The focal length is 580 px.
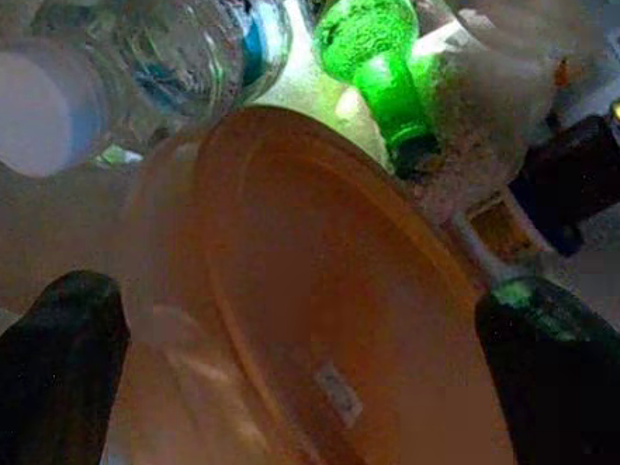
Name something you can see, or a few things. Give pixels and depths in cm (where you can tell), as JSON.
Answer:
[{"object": "tan-lidded tub", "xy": [342, 360]}, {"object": "green bottle", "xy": [371, 42], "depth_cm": 34.0}, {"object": "dark bottle", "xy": [581, 167], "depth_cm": 41.7}, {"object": "clear water bottle", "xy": [118, 56]}]

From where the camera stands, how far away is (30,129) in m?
0.136

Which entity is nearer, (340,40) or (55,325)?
(55,325)

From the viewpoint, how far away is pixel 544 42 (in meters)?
0.357

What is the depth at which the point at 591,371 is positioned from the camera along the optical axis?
74 mm

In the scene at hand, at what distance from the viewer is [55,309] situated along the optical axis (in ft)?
0.261

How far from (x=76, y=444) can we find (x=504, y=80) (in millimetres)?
334

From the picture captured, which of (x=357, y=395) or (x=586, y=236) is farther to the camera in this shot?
(x=586, y=236)

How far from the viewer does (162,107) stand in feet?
0.556

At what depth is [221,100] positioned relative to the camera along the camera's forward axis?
0.189m

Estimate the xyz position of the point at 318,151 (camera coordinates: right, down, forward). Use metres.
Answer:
(0.002, -0.023, 0.166)

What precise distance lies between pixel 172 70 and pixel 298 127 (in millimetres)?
44

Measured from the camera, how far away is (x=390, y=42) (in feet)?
1.122

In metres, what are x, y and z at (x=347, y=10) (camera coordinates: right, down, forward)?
(0.020, -0.125, 0.334)

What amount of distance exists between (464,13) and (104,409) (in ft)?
1.041

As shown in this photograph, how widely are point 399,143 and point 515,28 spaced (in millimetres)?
97

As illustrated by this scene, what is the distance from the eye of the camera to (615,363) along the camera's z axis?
73 mm

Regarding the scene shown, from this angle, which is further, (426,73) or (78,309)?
(426,73)
